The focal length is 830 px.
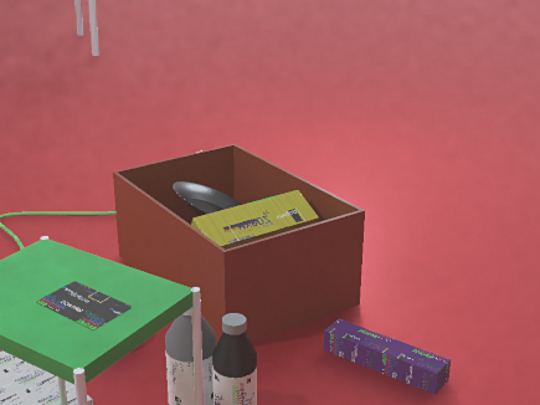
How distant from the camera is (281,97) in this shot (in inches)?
97.89

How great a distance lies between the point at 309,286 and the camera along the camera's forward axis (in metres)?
1.312

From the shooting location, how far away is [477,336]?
4.310 feet

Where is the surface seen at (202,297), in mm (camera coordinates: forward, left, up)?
(1281, 104, -147)

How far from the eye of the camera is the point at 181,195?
1.442 meters

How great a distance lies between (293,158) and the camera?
2018 mm

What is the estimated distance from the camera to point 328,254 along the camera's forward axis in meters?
1.311

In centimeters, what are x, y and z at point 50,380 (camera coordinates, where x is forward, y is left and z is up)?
(115.3, 31.2, -25.4)

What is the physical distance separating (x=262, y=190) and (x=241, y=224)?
0.238 meters

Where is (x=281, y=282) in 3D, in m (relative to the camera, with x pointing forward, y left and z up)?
(1.274, -0.017, -0.122)

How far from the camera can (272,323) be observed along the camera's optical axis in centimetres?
129.3

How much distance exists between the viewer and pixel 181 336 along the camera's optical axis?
104.5 centimetres

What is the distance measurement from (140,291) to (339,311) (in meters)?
0.591

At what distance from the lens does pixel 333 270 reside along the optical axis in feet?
4.363
